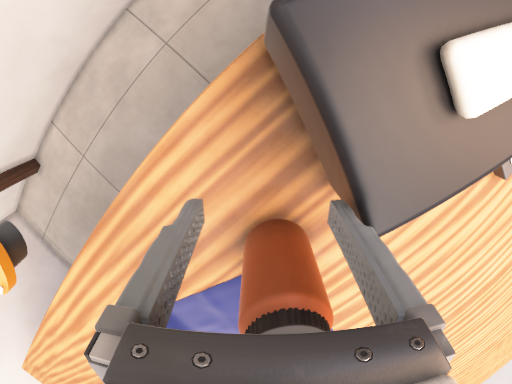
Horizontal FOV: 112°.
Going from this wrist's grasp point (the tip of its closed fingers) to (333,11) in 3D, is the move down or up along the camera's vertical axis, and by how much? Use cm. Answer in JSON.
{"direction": "up", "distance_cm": 9.9}

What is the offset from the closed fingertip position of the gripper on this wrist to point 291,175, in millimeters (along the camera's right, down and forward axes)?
(25, -27, 69)

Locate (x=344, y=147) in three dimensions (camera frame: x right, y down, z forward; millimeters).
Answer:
(45, -23, 127)

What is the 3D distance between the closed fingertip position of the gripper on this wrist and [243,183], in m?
0.076

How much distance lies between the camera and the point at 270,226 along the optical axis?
23.5 centimetres

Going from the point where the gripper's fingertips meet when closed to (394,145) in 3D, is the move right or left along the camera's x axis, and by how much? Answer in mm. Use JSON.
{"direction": "right", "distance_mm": 67}

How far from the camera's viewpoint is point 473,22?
95 mm

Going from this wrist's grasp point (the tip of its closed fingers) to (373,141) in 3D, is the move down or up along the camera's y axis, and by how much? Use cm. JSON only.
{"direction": "up", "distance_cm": 3.8}

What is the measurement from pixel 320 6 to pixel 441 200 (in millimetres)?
132

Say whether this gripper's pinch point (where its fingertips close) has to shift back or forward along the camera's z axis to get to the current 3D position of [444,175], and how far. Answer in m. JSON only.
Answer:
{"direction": "back", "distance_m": 0.037}

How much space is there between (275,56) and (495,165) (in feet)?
0.574

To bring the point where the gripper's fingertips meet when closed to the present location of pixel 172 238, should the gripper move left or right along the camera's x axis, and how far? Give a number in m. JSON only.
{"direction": "left", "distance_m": 0.046}

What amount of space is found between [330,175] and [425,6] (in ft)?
0.459

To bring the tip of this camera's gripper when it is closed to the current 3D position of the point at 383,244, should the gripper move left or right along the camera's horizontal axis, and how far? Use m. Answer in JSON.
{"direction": "right", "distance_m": 0.053}

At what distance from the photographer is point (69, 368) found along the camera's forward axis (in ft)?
1.320

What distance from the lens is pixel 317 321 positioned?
0.451ft

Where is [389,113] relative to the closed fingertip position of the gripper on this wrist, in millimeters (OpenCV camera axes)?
(62, -53, -49)

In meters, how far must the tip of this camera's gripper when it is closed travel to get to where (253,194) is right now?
0.077

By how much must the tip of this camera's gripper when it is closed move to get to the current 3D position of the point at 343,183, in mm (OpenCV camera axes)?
(47, -18, -13)

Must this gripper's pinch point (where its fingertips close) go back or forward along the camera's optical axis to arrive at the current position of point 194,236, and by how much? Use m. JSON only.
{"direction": "back", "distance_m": 0.028}
